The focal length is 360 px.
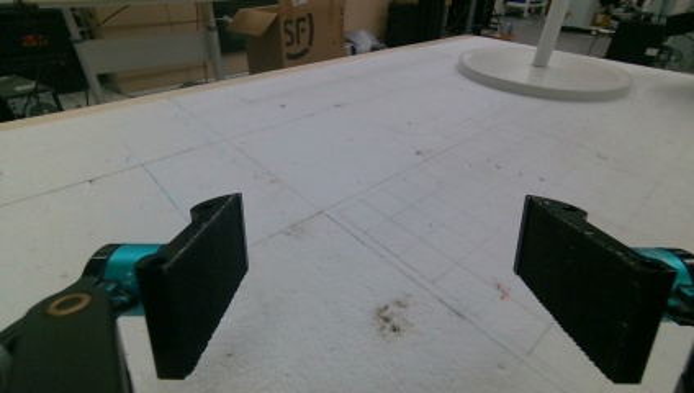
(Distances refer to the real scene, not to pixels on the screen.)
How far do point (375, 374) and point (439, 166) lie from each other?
16.9 centimetres

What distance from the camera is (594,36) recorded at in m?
3.753

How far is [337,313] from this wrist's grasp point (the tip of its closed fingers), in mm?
61

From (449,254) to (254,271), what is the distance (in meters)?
0.100

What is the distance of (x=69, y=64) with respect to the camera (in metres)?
2.111

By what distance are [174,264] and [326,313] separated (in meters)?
0.098

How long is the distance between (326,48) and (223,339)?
204.9 centimetres

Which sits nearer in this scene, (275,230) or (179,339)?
(179,339)

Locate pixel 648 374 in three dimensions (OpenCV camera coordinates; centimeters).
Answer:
(11.5, 6.8, 13.5)

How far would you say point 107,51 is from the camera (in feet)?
4.987

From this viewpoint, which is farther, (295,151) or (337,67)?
(337,67)

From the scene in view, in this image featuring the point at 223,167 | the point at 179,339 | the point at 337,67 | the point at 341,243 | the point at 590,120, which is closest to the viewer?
the point at 179,339

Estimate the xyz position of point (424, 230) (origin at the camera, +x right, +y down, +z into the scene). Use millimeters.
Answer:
(44, 19, 203)

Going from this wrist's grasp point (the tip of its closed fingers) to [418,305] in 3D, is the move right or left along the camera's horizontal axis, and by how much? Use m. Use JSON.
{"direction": "right", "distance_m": 0.022}

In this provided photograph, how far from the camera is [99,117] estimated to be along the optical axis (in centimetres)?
32.7

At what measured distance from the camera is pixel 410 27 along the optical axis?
3122 mm

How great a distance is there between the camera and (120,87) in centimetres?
229.2

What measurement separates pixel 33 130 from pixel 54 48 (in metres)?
2.414

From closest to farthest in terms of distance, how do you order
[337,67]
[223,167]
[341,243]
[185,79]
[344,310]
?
[344,310] < [341,243] < [223,167] < [337,67] < [185,79]

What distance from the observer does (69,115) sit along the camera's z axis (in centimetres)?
32.8

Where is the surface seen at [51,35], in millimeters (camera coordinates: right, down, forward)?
(-1711, -934, 2042)

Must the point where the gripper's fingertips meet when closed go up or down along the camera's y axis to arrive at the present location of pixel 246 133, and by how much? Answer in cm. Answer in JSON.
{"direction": "up", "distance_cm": 6.1}

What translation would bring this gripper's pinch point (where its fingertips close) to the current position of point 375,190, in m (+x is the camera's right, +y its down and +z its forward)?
(0.009, -0.011, 0.121)

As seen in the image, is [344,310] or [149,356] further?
[344,310]

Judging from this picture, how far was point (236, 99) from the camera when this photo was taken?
374 millimetres

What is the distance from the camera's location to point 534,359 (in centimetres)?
13.9

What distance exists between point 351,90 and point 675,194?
0.297m
